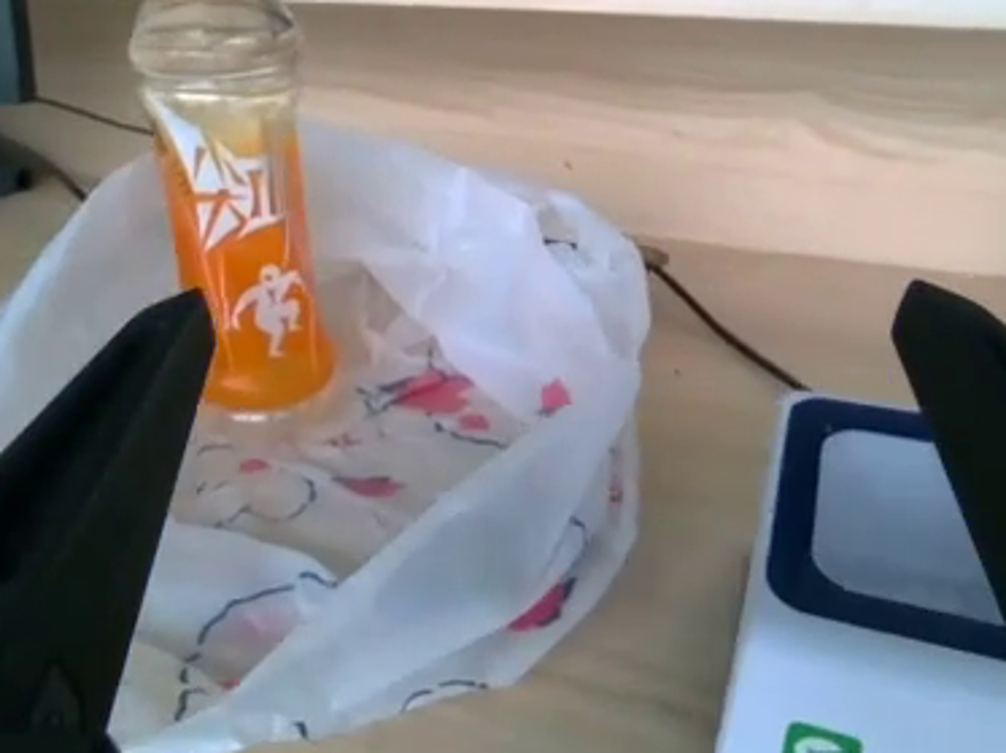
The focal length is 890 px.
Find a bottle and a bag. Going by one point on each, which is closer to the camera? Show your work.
Bottle: pixel (214, 49), depth ≈ 32.9 cm
Bag: pixel (395, 551), depth ≈ 27.8 cm
Compare the depths: 27.8 < 32.9
Answer: bag
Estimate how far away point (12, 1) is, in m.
0.53
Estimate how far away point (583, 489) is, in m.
0.32
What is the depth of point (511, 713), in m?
0.28
